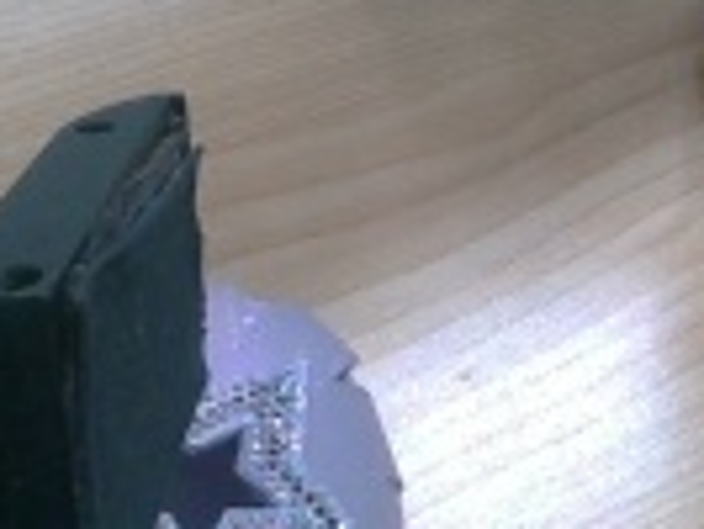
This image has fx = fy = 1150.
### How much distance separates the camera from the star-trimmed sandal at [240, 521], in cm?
About 15.0 cm.

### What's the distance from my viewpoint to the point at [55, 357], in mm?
About 77 mm.

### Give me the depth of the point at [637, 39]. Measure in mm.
About 281 mm.

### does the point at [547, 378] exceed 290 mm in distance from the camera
No.

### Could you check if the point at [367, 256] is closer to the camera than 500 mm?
Yes.

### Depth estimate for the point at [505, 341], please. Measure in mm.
About 229 mm.

